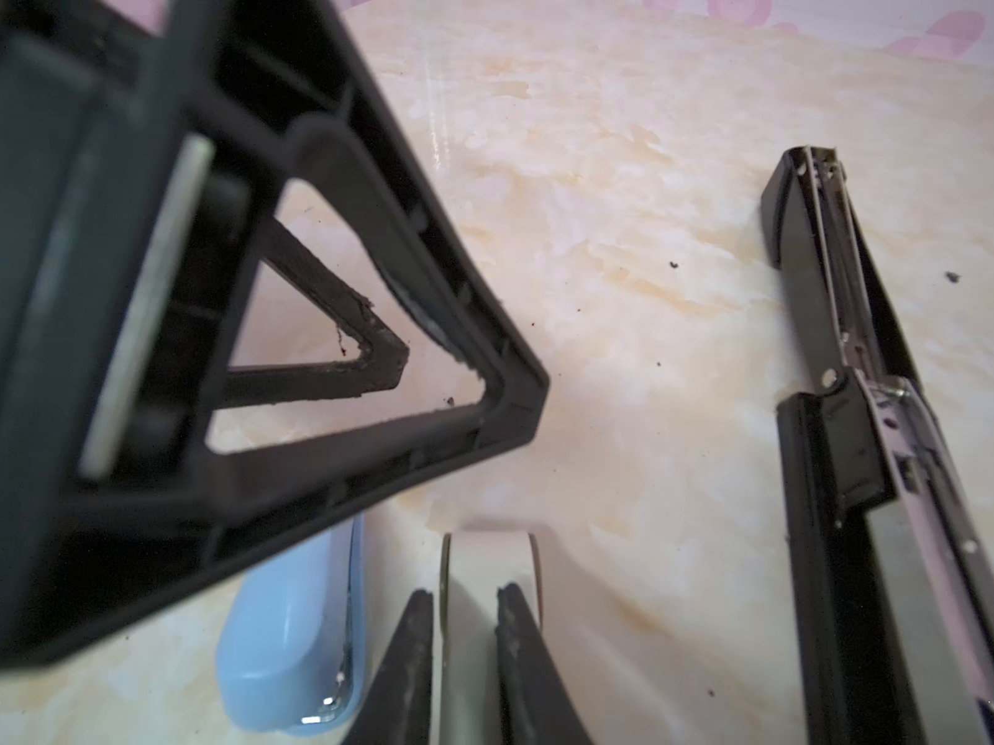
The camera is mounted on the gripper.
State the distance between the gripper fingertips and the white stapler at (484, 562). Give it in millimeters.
approximately 14 mm
